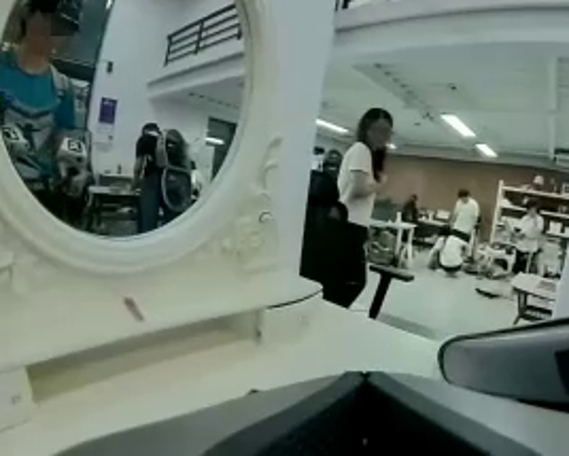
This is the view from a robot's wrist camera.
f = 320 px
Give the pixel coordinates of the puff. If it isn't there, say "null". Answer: null
Does the photo show a thin reddish stick? Yes or no? Answer: yes
